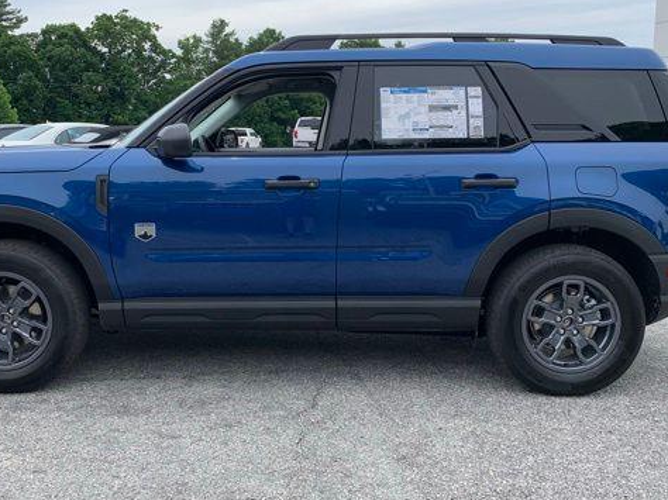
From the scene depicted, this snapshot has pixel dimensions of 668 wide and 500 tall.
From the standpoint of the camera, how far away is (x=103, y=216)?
377cm

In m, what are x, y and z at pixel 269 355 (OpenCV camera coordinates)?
(-0.41, 0.67, 4.63)

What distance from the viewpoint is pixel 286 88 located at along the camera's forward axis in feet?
13.8

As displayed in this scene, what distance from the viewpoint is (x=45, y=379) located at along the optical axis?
391 centimetres

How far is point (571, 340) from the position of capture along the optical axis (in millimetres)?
4007

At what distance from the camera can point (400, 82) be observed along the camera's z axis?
13.0 ft

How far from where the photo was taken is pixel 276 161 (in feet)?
12.7

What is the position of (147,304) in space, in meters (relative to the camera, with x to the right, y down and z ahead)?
(-1.01, 0.30, 3.87)

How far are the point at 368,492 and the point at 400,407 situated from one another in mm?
905

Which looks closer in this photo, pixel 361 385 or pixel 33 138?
pixel 361 385

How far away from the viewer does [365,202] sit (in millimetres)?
3824

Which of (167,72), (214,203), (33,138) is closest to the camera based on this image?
(214,203)

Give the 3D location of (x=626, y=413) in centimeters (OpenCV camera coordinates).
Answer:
(150, 84, 383)

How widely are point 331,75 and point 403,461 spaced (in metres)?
2.09

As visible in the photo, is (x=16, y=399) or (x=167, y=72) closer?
(x=16, y=399)

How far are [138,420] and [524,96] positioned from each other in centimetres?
266

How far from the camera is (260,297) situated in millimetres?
3908

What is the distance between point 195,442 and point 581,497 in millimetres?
1675

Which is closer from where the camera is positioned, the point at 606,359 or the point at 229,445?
the point at 229,445

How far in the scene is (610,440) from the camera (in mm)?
3507

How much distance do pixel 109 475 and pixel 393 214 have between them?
6.15ft

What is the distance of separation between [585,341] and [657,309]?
18.2 inches

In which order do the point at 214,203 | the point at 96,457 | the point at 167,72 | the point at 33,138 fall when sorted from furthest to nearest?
the point at 167,72
the point at 33,138
the point at 214,203
the point at 96,457
